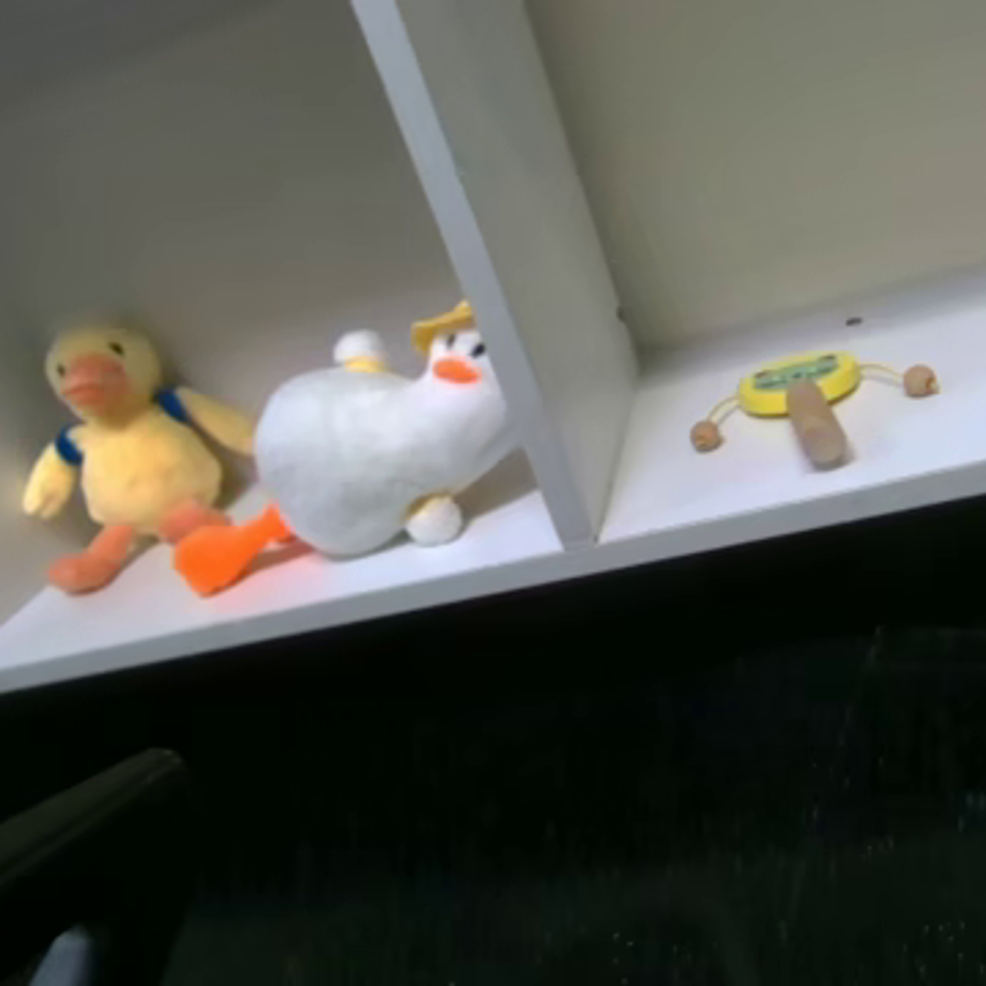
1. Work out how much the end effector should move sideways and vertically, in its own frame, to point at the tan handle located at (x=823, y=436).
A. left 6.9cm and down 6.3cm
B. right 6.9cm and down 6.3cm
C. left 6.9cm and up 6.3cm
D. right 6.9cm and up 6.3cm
B.
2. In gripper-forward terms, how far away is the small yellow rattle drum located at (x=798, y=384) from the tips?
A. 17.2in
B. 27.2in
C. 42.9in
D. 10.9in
D.
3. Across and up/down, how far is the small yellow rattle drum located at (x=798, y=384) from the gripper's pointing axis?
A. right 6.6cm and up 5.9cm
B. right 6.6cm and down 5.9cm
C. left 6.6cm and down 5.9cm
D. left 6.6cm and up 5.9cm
B.
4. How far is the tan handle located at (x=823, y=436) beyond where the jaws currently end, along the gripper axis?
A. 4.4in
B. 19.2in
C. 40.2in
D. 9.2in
D.
